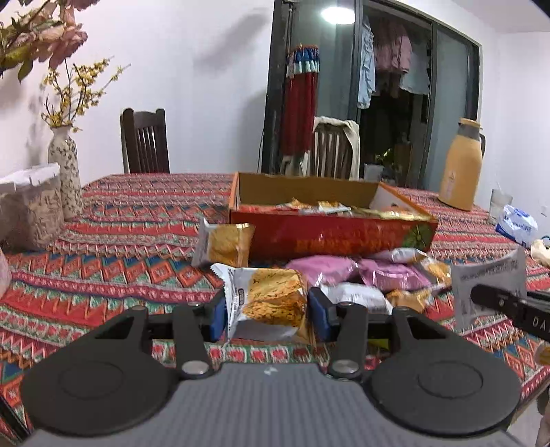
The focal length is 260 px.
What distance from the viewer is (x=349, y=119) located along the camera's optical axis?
2.029 metres

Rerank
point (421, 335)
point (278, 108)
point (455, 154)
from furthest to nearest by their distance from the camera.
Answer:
1. point (278, 108)
2. point (455, 154)
3. point (421, 335)

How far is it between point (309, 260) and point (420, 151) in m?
3.893

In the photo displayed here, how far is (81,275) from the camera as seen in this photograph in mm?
264

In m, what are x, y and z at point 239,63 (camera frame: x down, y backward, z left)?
(-1.291, -1.690, 0.252)

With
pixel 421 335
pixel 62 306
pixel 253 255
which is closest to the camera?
pixel 421 335

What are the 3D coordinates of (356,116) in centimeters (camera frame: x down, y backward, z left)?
(-98.1, -200.8, -74.0)

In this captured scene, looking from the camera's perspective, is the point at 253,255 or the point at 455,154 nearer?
the point at 253,255

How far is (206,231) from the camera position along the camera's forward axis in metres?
0.312

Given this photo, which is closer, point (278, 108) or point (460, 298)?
point (460, 298)

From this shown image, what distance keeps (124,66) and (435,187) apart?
286.4 cm

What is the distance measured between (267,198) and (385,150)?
384.9cm

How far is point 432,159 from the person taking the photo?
222.6 centimetres

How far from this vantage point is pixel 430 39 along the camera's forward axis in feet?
5.954

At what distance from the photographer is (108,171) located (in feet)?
2.434

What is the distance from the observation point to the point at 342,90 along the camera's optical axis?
77.17 inches

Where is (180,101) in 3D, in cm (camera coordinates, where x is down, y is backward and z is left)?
(-83.6, -146.9, 59.9)

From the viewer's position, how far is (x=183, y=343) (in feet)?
0.229

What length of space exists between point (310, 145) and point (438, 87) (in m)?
1.681

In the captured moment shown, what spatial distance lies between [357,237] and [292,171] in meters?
1.450

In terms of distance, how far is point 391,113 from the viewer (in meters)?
3.425

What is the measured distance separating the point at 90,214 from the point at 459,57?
130.05 inches

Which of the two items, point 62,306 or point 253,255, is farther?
point 253,255
